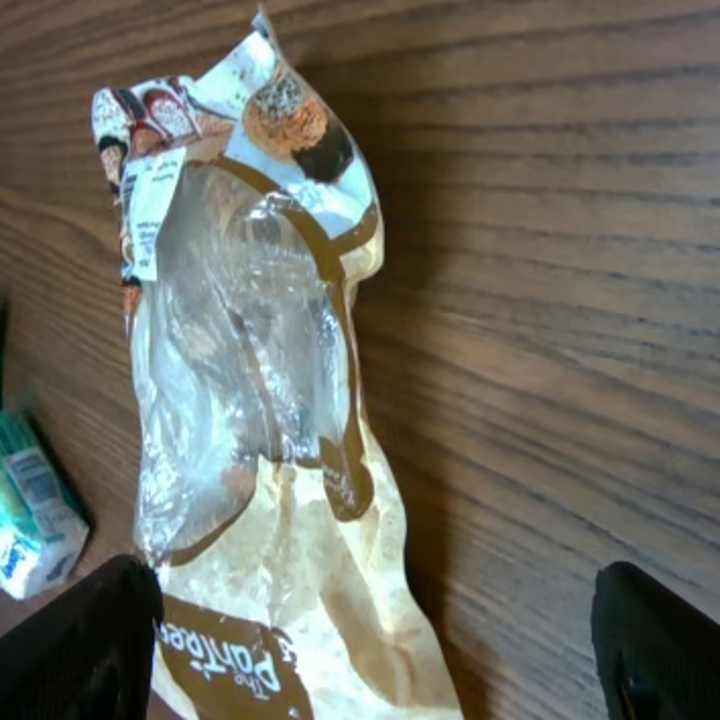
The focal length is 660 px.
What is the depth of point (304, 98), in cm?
14.9
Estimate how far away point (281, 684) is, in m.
0.185
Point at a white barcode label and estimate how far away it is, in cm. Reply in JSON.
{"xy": [153, 173], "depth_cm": 19.1}
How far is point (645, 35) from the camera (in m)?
0.131
